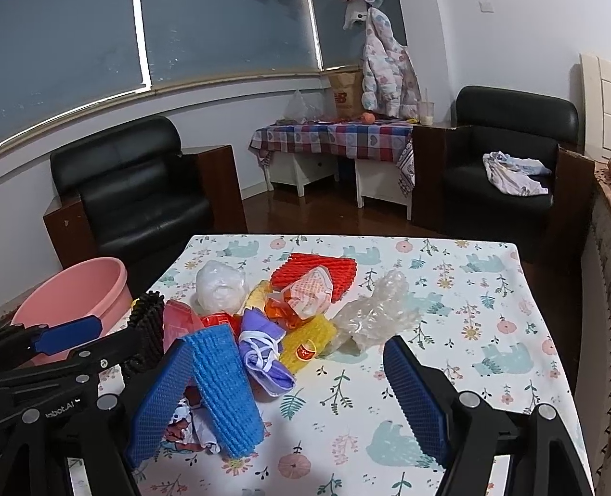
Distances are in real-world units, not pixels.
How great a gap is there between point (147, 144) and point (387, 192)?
1.43 meters

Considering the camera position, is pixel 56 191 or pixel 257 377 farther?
pixel 56 191

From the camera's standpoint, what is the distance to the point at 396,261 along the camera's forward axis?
380 millimetres

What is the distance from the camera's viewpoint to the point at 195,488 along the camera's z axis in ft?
0.48

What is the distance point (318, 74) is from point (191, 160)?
1758mm

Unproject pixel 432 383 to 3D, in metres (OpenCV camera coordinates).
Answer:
(0.041, 0.042, 0.081)

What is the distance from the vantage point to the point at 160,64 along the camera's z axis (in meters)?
1.49

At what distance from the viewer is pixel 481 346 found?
237 mm

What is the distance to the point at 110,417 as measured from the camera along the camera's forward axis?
0.06 m

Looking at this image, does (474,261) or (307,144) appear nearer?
(474,261)

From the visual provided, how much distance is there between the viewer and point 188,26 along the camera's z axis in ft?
4.92

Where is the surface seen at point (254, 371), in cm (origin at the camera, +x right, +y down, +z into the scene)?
(-3.6, 8.9, 20.0)

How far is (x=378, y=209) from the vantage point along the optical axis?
1809 millimetres

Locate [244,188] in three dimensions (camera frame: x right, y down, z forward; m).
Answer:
(-0.480, -0.472, 2.287)

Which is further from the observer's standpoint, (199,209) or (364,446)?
(199,209)

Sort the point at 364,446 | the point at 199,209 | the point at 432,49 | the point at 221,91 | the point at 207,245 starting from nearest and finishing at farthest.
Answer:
the point at 364,446 < the point at 207,245 < the point at 199,209 < the point at 432,49 < the point at 221,91

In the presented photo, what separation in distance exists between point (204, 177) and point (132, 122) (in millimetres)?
774

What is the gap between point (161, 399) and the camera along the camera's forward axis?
78 millimetres

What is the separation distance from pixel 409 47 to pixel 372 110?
1.907 feet

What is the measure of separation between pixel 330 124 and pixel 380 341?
5.618 ft

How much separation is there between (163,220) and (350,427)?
1.21m

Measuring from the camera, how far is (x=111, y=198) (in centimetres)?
131.0

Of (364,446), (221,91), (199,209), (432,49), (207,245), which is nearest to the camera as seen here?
(364,446)
